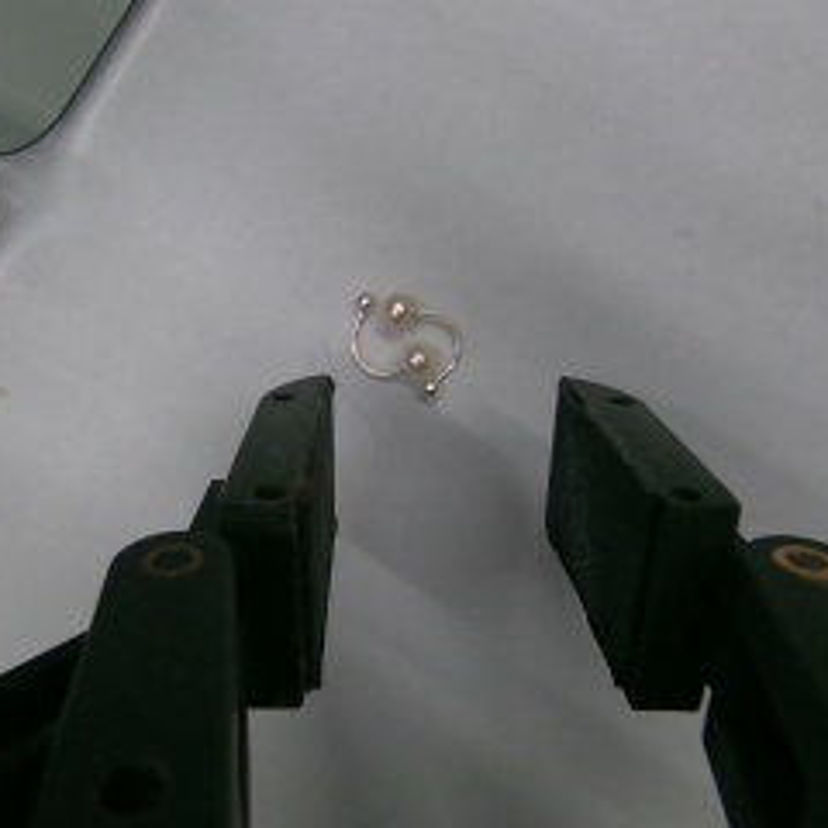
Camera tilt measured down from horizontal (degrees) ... 88
